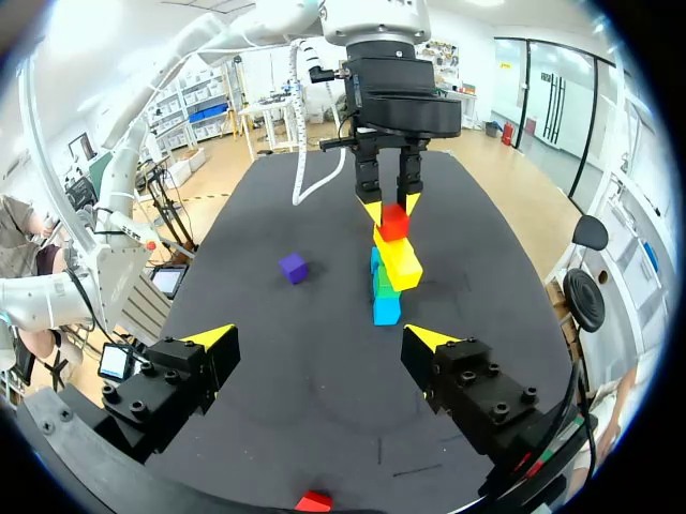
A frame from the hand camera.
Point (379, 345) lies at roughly 26 cm from the camera.
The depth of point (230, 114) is 336 cm.
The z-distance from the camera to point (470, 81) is 287 cm.
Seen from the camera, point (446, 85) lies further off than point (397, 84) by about 288 cm.
